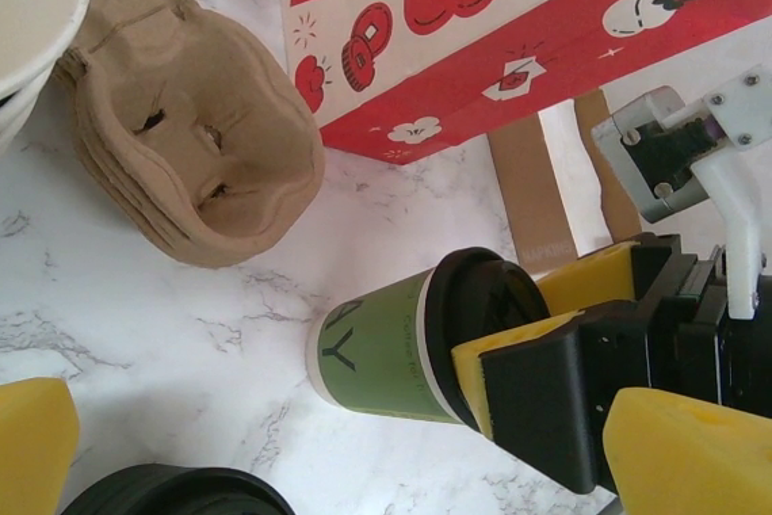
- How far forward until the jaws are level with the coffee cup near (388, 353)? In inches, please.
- The fingertips would draw level with the coffee cup near (388, 353) after a forward move of 5.1 in.
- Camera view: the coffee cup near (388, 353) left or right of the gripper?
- Relative to the gripper, the coffee cup near (388, 353) is on the right.
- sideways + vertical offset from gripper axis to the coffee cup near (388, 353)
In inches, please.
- Aligning the claw with the coffee cup near (388, 353) in the gripper's frame takes 0.8 in to the right and 3.9 in down.
